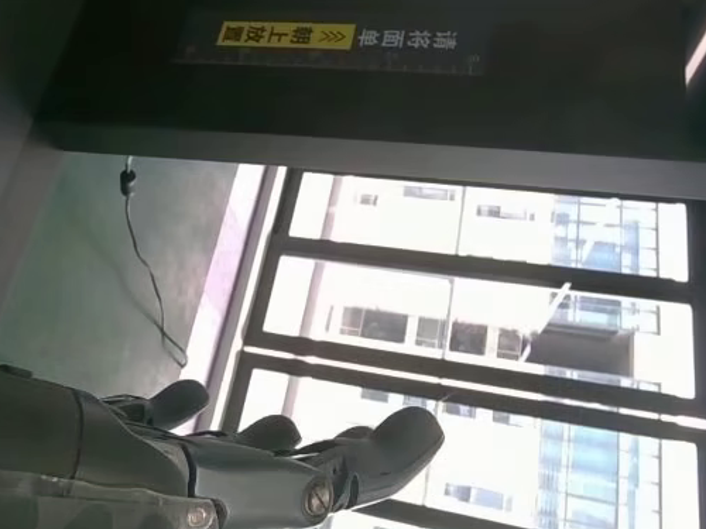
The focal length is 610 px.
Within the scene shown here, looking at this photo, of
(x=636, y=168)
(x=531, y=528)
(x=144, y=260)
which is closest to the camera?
(x=636, y=168)

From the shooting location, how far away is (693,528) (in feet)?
7.580

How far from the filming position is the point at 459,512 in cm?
243.0

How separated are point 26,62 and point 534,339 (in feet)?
8.239

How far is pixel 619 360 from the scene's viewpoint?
2564 millimetres

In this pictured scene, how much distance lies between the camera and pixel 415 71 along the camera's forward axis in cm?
36.3

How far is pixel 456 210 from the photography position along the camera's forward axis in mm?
2860

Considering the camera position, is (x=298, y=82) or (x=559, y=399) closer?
(x=298, y=82)

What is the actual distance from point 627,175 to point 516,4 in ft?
0.389

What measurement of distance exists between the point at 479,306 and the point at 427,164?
2.412 metres

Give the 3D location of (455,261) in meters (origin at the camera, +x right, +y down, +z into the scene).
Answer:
(0.444, -0.011, 2.787)

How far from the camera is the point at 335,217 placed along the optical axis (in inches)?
115.19

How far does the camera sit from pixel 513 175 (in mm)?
364

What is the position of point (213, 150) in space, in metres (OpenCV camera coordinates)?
(-0.089, -0.073, 0.379)

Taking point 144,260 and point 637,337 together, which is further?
point 637,337

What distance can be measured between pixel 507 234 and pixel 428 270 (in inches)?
14.86

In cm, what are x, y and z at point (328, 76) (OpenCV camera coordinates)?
(-1.6, -11.2, 36.7)

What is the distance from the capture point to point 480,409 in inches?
100.63

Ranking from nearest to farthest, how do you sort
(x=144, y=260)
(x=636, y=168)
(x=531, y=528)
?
1. (x=636, y=168)
2. (x=144, y=260)
3. (x=531, y=528)

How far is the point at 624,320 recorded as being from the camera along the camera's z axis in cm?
261.2

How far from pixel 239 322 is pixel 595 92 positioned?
2.535 metres

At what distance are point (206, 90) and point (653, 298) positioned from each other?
8.545 ft

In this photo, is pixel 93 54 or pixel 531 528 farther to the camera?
pixel 531 528
